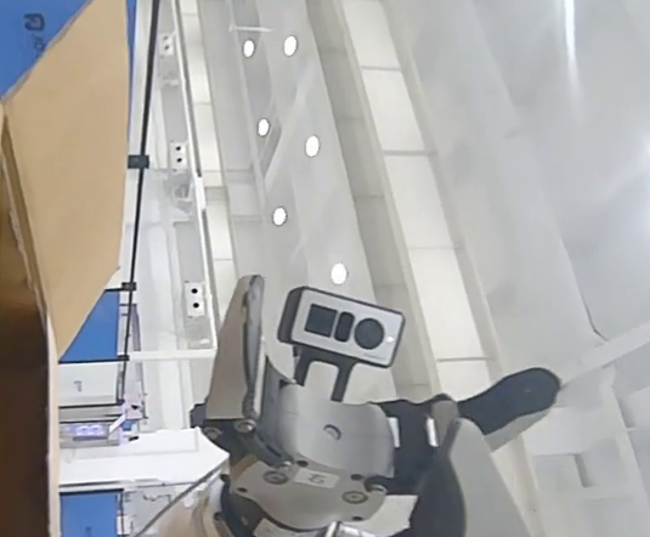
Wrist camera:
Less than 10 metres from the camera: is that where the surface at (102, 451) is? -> yep
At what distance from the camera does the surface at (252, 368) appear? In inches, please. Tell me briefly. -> The camera is separated from the surface at (252, 368) by 9.4 inches.
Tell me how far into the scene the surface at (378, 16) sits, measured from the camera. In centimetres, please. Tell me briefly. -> Relative to the camera, the surface at (378, 16) sits at a depth of 915.4 centimetres.
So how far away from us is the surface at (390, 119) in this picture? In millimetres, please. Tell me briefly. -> The estimated depth of the surface at (390, 119) from the camera is 8450 millimetres.
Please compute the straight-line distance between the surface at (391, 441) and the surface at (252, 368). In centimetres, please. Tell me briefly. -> The distance of the surface at (391, 441) from the surface at (252, 368) is about 8.0 centimetres.
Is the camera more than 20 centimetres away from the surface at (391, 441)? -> yep
